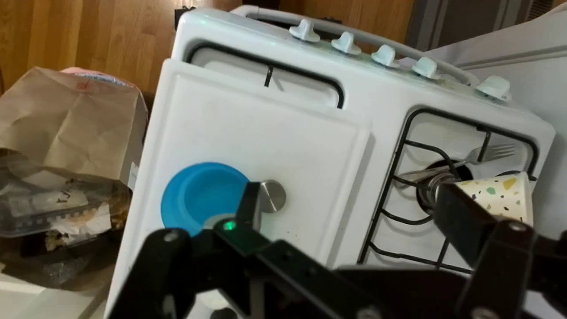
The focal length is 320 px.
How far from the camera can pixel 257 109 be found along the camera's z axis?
0.43 meters

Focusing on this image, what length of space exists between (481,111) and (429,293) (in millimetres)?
510

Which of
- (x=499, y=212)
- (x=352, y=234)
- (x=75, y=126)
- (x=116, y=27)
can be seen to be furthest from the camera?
(x=116, y=27)

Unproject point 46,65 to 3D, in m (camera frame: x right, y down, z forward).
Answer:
(-0.972, -0.388, 1.321)

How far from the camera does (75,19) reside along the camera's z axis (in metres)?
1.30

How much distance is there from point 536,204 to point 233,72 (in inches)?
22.11

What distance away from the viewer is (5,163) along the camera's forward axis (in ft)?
1.84

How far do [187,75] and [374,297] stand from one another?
1.295ft

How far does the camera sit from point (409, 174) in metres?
0.53

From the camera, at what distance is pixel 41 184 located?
615 mm

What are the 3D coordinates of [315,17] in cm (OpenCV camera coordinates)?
(12.4, -59.8, 135.5)

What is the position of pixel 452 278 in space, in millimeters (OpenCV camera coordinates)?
(47, 33, 92)

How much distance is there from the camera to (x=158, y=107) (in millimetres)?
419

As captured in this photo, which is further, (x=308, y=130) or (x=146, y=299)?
(x=308, y=130)

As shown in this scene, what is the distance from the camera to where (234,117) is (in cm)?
42.9

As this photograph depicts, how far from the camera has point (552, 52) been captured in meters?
0.62

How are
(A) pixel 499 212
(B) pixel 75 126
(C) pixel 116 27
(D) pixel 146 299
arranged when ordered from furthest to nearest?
(C) pixel 116 27, (B) pixel 75 126, (A) pixel 499 212, (D) pixel 146 299

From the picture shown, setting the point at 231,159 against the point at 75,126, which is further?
the point at 75,126

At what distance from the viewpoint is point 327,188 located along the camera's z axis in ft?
1.51

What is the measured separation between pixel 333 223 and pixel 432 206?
0.599 feet

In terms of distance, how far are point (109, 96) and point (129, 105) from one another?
47 millimetres

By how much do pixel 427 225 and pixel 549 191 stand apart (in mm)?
216

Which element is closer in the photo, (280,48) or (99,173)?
(280,48)
